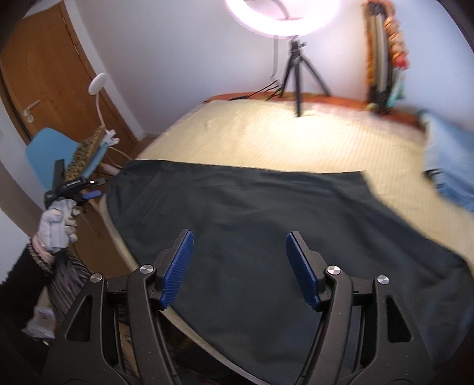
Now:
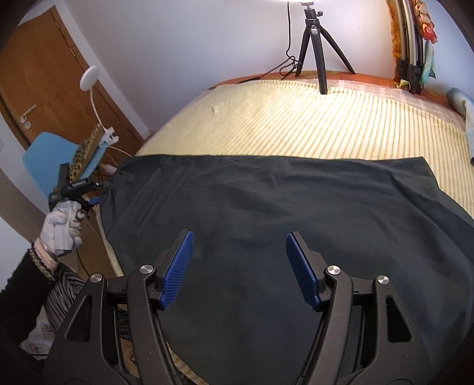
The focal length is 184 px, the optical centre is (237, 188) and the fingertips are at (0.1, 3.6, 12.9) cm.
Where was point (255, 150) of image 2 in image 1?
[236, 161]
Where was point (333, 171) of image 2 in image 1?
[291, 180]
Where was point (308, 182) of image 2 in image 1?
[270, 187]
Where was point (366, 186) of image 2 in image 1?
[313, 191]
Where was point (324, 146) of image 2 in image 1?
[290, 160]
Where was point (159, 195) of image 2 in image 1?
[161, 193]
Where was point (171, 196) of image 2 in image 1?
[171, 194]
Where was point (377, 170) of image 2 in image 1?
[324, 180]
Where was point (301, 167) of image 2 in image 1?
[267, 177]
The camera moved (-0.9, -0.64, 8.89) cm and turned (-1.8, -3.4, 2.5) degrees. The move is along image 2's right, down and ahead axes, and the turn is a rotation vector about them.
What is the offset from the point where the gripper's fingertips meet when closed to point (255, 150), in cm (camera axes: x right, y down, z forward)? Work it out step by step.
Same point in image 1: (236, 161)
Lens distortion: small
Corrected for the turn = (236, 161) rotated by (1.8, 3.4, -2.5) degrees = (246, 155)
Parallax in x = 246 − 255 = -9 px, too small to triangulate
Depth by eye ≈ 27.7 cm
Right of the camera ≈ 2.8 cm
Down from the camera ≈ -5.9 cm
Offset = (right, down, depth) − fingertips = (2.8, -5.9, 27.7) − (0.1, 3.6, 12.9) = (2.7, -9.5, 14.8) cm
Between the fingers? no
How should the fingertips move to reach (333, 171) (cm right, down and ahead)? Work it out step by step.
Same point in image 1: (291, 180)
Lens distortion: too large to triangulate
Depth by eye ≈ 18.1 cm
Right of the camera ≈ 10.6 cm
Down from the camera ≈ -1.9 cm
Offset = (right, down, depth) − fingertips = (10.6, -1.9, 18.1) − (0.1, 3.6, 12.9) = (10.5, -5.5, 5.2) cm
Between the fingers? no
